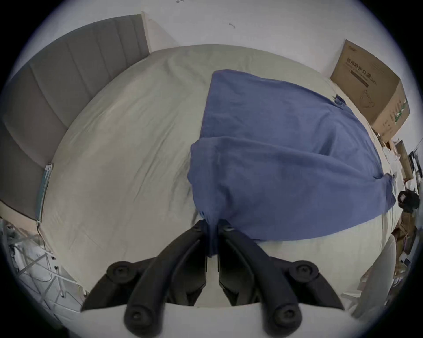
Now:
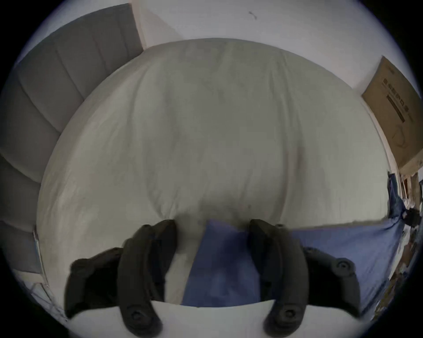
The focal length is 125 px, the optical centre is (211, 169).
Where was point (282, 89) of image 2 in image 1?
[247, 64]
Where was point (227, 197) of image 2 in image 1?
[222, 85]
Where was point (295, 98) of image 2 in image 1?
[253, 67]
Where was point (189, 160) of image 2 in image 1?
[205, 79]
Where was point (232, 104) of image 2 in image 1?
[220, 68]
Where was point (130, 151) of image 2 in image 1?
[175, 79]
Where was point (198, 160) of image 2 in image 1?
[209, 79]
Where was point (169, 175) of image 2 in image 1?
[197, 82]
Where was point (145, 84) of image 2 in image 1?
[171, 64]
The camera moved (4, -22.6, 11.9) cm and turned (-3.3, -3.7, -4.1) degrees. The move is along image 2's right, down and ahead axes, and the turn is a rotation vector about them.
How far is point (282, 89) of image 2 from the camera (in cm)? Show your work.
Match in image 1: (247, 64)
Lens distortion: too large to triangulate
Depth by eye: about 17.7 cm
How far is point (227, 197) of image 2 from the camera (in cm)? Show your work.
Match in image 1: (222, 85)
Lens distortion: too large to triangulate
Depth by eye: about 10.9 cm
